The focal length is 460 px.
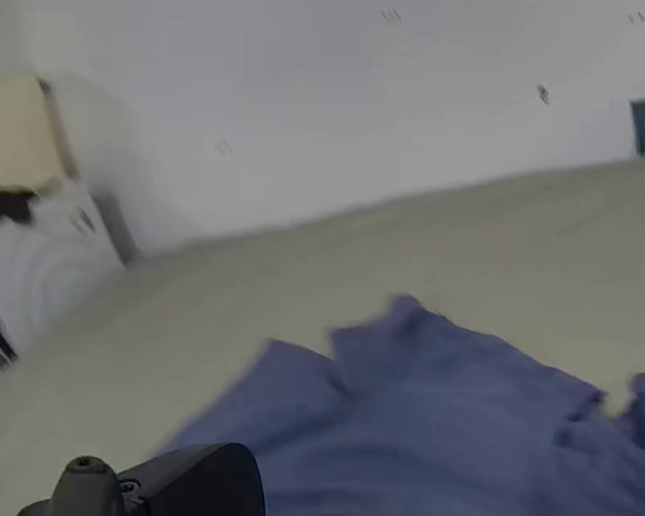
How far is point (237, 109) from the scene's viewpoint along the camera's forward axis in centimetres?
138.4

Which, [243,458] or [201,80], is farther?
[201,80]

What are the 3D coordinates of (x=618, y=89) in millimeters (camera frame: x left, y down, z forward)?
(-700, -428, 906)

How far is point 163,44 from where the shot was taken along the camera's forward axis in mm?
1402

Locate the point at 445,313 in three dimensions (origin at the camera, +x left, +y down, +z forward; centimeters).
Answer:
(-16.1, 7.5, 59.5)

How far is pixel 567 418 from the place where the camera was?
13.46 inches

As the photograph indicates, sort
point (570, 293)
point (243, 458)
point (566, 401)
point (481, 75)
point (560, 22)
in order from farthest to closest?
point (481, 75) > point (560, 22) > point (570, 293) > point (566, 401) > point (243, 458)

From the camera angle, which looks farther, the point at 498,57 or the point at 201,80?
the point at 201,80

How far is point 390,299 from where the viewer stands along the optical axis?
683mm

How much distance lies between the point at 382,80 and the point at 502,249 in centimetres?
66.4

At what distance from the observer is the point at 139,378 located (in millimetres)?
785

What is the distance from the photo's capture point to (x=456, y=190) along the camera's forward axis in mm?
1087

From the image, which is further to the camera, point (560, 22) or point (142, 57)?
point (142, 57)

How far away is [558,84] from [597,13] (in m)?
0.21

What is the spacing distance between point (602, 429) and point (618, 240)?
1.225ft

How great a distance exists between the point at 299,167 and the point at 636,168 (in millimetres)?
936

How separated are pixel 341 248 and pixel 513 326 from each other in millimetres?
523

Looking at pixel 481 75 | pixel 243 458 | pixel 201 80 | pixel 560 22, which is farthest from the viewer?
pixel 201 80

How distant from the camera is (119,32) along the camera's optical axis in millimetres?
1460

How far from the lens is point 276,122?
4.414ft

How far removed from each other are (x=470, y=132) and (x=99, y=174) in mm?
1464

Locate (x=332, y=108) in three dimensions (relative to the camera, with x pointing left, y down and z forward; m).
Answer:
(-0.011, -0.410, 1.255)

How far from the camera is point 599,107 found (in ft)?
3.11
